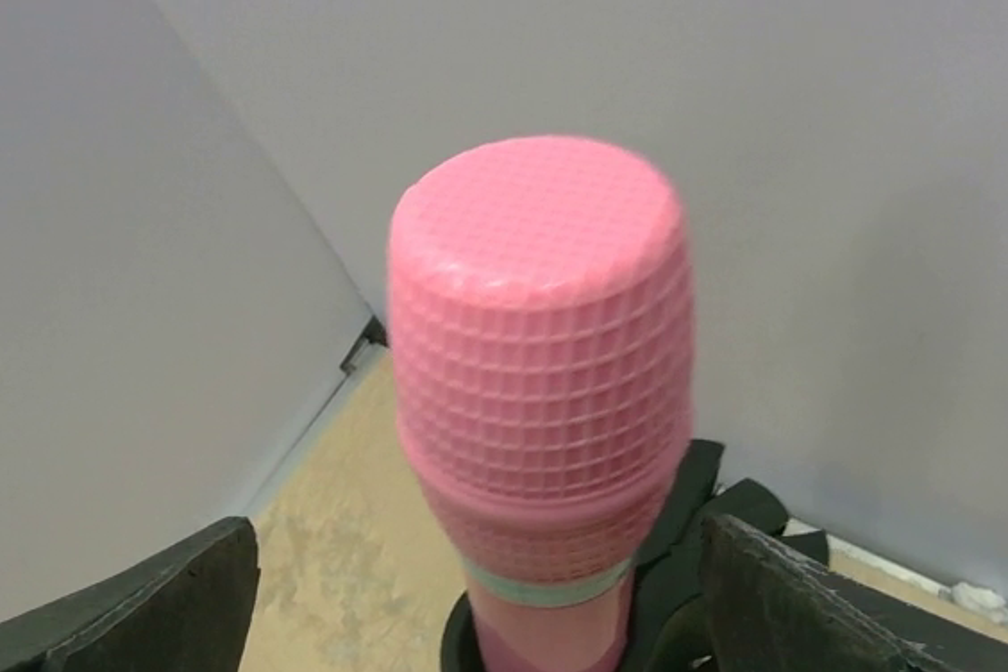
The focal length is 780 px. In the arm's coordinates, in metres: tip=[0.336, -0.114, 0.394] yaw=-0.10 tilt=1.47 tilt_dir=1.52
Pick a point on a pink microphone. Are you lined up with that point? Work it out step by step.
Pink microphone: pixel (540, 329)
Spot straight below the gripper: (474, 582)
Error right in the picture ≈ 0.036 m
Error up in the picture ≈ -0.007 m (as if seen from straight overhead; perspective puts the point's pixel above the landing spot)
Picture right, in the arm's axes = (cos(yaw), sin(yaw)) = (cos(-0.10), sin(-0.10)) = (0.995, -0.100)
Picture up, in the arm's axes = (-sin(yaw), cos(yaw)) = (0.100, 0.995)
Move = error right × picture right + error up × picture up = 0.036 × (0.995, -0.100) + (-0.007) × (0.100, 0.995) = (0.035, -0.011) m
New position = tip + move = (0.336, -0.114) + (0.035, -0.011) = (0.371, -0.125) m
Length of the move = √(0.035² + (-0.011)²) = 0.037 m
Lined up (within 0.02 m)? 0.037 ≥ 0.02, so no
